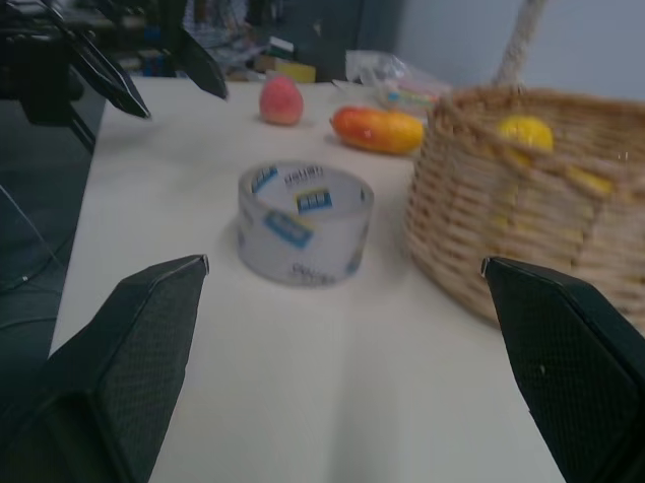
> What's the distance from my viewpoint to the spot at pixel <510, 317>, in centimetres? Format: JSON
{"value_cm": 9.0}
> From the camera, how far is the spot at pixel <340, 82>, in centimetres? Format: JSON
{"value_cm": 74.7}
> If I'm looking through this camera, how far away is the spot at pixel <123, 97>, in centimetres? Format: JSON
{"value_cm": 27.0}
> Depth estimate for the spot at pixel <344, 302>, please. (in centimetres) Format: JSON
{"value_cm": 23.2}
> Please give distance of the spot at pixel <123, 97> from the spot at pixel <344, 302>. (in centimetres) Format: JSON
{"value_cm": 20.4}
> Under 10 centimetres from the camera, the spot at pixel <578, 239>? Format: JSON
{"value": false}
